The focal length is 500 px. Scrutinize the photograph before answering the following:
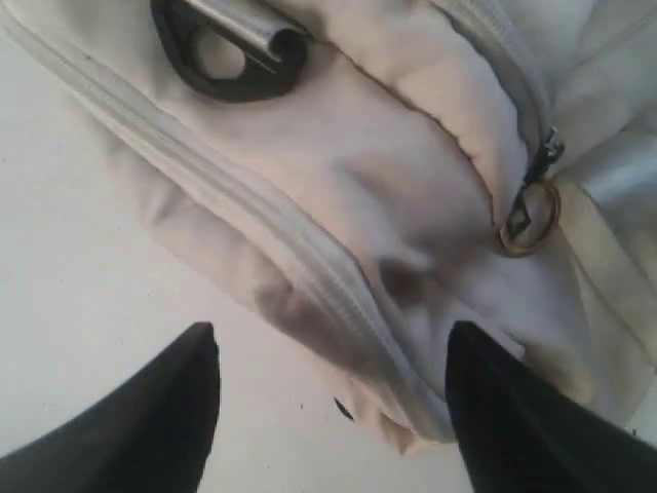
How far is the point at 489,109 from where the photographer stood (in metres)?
0.144

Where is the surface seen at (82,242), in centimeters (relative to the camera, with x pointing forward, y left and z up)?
(27.7, 13.3, -1.0)

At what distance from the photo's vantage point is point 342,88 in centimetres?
15.6

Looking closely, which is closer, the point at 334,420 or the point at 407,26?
the point at 407,26

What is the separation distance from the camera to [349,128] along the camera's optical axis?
15.0cm

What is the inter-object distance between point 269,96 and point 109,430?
0.110 m

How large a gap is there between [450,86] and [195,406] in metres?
0.106

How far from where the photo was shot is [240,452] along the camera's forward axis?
266mm

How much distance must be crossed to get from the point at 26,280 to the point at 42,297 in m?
0.013

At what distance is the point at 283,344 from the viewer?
0.907 feet

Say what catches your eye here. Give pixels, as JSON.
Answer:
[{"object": "metal bar", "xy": [244, 22]}]

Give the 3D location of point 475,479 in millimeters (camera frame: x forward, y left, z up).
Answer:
(101, -29, -51)

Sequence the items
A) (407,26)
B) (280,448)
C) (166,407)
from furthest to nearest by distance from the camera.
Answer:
1. (280,448)
2. (407,26)
3. (166,407)

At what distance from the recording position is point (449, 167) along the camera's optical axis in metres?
0.147

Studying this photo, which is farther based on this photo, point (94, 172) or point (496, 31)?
point (94, 172)

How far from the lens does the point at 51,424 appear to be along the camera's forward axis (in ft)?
0.868

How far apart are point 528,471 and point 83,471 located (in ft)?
0.204

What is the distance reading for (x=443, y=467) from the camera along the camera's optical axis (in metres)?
0.269
